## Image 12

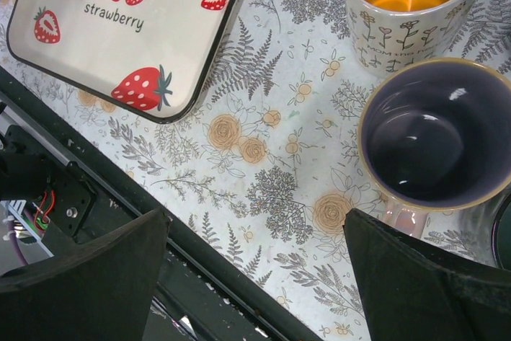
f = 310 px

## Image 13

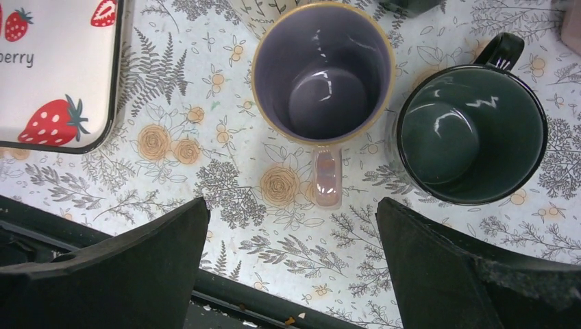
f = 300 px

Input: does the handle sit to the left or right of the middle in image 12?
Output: right
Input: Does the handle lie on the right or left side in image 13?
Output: right
